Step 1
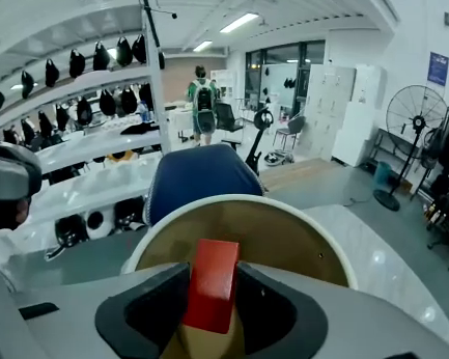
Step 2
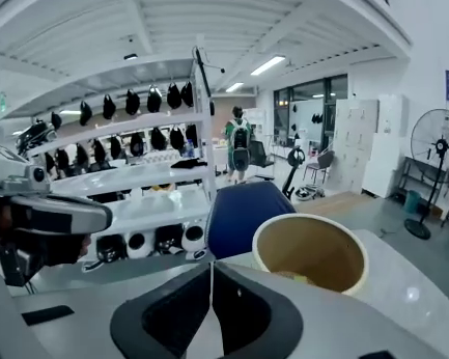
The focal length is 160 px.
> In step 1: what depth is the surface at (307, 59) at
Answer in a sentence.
The z-distance from the camera to the surface at (307, 59) is 3.30 m.
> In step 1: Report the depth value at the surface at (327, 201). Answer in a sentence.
In camera coordinates, the surface at (327, 201) has a depth of 1.57 m.
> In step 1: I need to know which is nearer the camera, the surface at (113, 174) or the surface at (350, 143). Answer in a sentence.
The nearer to the camera, of the surface at (113, 174) and the surface at (350, 143), is the surface at (113, 174).
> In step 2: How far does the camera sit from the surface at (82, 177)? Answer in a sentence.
The z-distance from the camera to the surface at (82, 177) is 1.36 m.
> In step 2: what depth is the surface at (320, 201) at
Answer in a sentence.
Relative to the camera, the surface at (320, 201) sits at a depth of 2.43 m.
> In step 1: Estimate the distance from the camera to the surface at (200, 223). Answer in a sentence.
The surface at (200, 223) appears at a camera distance of 0.17 m.
